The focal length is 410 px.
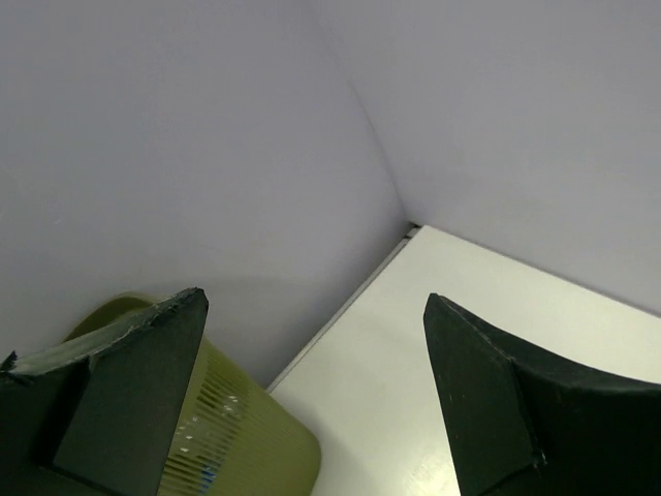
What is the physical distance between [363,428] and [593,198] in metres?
0.405

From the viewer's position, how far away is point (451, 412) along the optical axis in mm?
114

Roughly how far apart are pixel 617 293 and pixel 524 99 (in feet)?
0.966

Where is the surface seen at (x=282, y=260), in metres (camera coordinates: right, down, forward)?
(-0.080, 0.015, 0.674)

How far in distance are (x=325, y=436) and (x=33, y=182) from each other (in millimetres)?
486

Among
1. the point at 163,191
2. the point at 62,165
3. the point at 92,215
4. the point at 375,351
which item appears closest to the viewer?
the point at 62,165

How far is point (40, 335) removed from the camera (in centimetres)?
50.1

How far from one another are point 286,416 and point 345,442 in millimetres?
111

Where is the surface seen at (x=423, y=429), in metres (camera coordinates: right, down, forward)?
(0.121, 0.230, 0.524)

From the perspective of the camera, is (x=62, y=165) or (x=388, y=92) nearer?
(x=62, y=165)

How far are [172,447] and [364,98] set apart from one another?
51.3 cm

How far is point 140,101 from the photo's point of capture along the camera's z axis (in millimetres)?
470

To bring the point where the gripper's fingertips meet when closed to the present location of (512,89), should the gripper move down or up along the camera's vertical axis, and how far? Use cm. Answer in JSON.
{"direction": "up", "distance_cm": 17.7}

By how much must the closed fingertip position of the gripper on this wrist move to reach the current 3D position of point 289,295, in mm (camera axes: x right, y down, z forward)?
(-65, 59, 561)

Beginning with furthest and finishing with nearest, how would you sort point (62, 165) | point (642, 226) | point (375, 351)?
point (375, 351)
point (62, 165)
point (642, 226)

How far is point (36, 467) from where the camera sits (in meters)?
0.068

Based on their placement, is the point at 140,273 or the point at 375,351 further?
the point at 375,351

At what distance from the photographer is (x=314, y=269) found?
0.722m

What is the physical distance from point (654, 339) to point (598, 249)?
11.9 cm

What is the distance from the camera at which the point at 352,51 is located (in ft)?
1.770

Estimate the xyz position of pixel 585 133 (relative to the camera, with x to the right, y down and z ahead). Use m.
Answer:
(0.239, -0.111, 0.378)

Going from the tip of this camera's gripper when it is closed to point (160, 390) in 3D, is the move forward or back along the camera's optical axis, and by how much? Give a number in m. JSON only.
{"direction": "back", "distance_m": 0.037}

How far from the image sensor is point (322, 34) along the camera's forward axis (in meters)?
0.562

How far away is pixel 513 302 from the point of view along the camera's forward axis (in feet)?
1.885

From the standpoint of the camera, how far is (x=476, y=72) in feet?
1.361

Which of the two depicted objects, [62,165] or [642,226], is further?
[62,165]

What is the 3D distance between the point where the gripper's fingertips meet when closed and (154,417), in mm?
65
